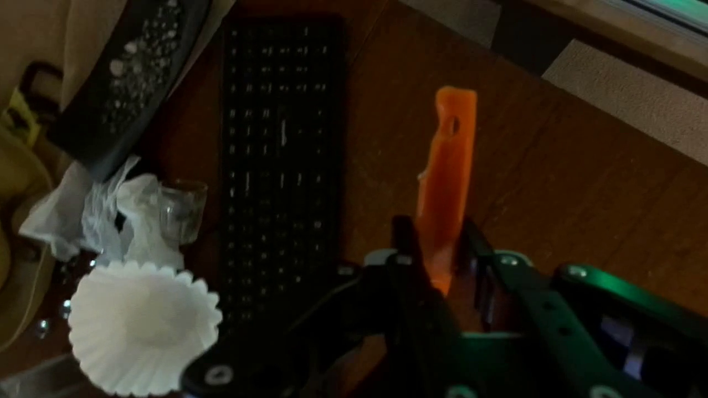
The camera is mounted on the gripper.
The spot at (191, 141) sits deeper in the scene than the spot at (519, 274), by 36.0 centimeters.
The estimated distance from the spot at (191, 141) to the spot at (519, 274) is 44.1 centimeters.
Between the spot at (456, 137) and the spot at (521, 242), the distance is 28.7 centimeters.
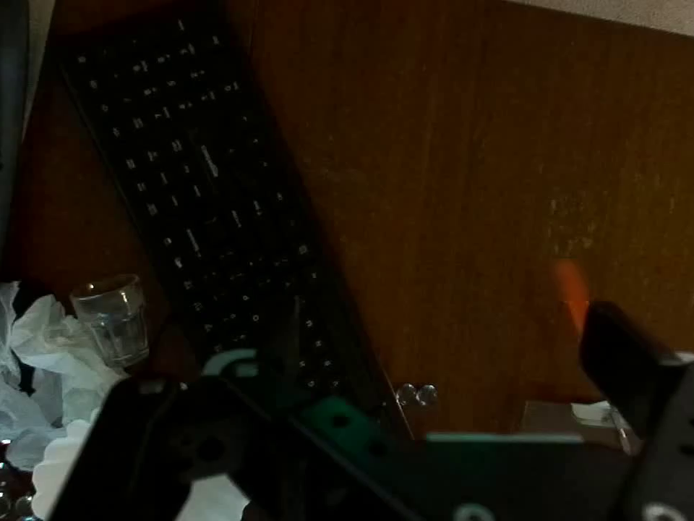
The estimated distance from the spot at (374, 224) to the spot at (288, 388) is 36.5 centimeters.
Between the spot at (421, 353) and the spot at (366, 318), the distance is 6.1 centimeters.
